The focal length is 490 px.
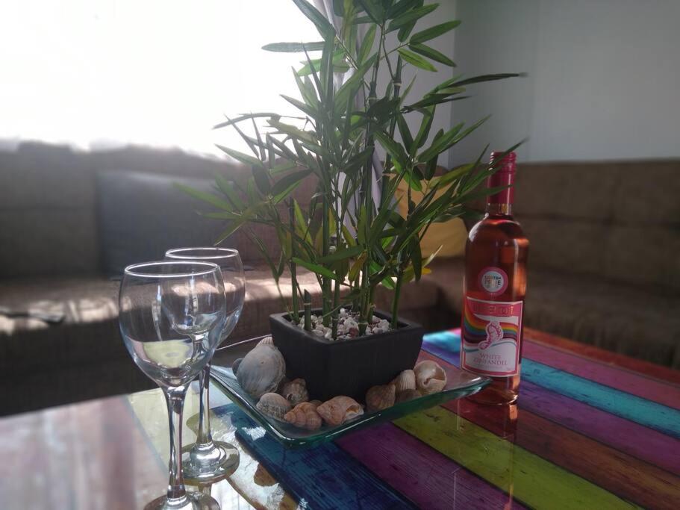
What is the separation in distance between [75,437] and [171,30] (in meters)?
1.96

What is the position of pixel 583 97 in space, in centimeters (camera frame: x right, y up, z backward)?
(117, 76, -238)

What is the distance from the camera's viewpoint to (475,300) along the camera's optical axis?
632 mm

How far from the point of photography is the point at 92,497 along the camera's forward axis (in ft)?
1.45

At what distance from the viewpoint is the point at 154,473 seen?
0.48 metres

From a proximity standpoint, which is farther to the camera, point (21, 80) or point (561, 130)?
point (561, 130)

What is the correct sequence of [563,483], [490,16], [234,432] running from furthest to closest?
[490,16]
[234,432]
[563,483]

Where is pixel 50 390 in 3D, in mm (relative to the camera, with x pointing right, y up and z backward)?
(-714, -335, -1216)

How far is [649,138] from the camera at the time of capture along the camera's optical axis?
83.9 inches

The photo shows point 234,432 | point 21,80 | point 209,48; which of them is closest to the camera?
point 234,432

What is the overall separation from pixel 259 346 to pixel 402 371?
0.17 metres

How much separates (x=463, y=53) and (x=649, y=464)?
2849mm

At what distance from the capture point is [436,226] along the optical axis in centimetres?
229

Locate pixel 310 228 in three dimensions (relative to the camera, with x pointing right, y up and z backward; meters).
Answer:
(-0.04, 0.03, -0.59)

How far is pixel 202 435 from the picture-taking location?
1.66ft

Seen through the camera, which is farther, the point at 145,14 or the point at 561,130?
the point at 561,130

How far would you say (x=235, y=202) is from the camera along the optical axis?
0.56m

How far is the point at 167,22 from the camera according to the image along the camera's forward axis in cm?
207

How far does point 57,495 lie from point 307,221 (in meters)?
0.37

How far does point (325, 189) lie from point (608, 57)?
7.53 feet

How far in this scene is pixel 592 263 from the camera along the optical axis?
6.59 feet

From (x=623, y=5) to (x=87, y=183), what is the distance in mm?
2359

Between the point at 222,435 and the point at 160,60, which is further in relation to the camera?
the point at 160,60
